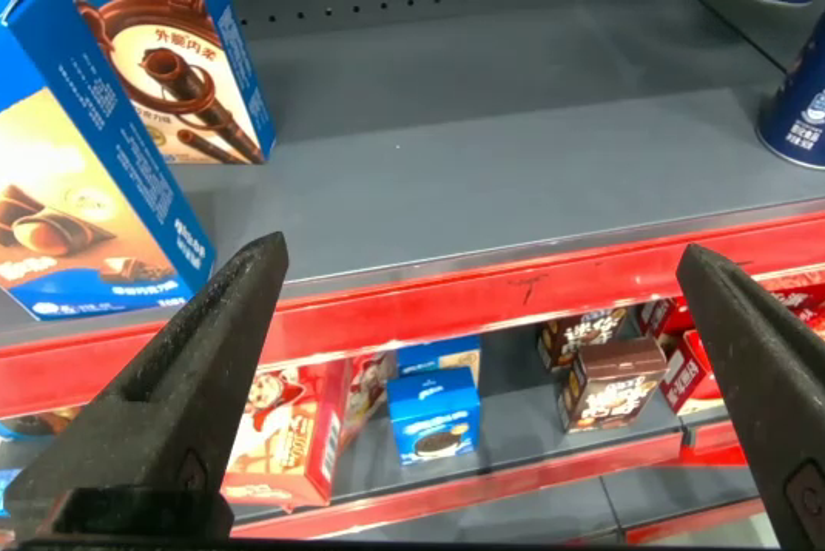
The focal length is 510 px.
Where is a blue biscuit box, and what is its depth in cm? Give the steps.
Location: (434, 402)
Endpoints: (393, 422), (479, 406)
Apparent size = √((479 − 393)² + (422 − 406)²) = 87 px
True size ≈ 9.4 cm
Depth = focal length × true size / apparent size = 510 × 9.4 / 87 = 55.1 cm
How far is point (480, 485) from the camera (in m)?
0.631
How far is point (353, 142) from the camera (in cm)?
36.3
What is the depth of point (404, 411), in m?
0.535
